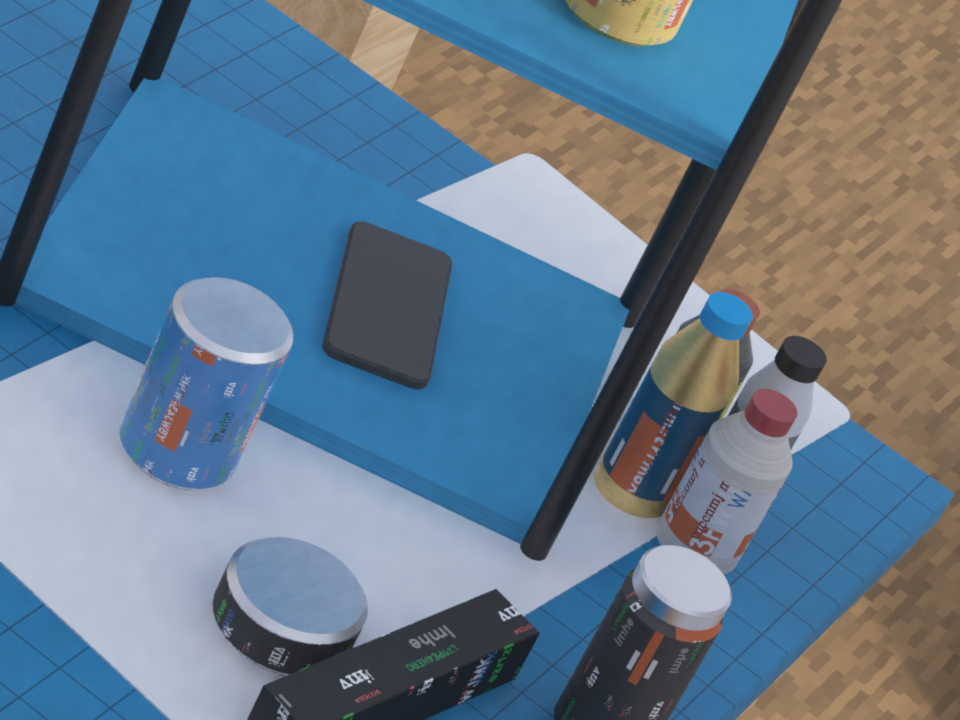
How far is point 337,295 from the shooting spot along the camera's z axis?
2.290 meters

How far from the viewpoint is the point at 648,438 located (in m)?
2.236

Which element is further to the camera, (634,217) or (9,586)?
(634,217)

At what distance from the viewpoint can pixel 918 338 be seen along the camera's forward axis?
393.6 centimetres

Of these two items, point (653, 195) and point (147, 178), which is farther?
point (653, 195)

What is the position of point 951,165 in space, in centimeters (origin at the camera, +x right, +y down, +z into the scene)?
(55.8, -23.0, 424.9)

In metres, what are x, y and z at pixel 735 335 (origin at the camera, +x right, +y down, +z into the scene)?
(0.156, -0.015, 2.197)

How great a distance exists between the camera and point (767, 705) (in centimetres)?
336.0

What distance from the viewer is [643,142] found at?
4.031 m

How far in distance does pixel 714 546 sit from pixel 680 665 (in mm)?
219

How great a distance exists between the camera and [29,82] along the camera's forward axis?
2.383 meters

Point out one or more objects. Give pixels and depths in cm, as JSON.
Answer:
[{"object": "phone", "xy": [388, 305], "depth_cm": 230.2}, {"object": "bottle", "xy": [674, 409], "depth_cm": 221.8}]

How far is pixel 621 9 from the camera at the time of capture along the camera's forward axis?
6.725 ft

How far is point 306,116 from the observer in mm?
2475

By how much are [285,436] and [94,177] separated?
0.232 meters

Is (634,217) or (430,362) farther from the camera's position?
(634,217)

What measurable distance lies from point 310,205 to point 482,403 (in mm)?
196

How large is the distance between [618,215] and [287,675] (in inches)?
77.47
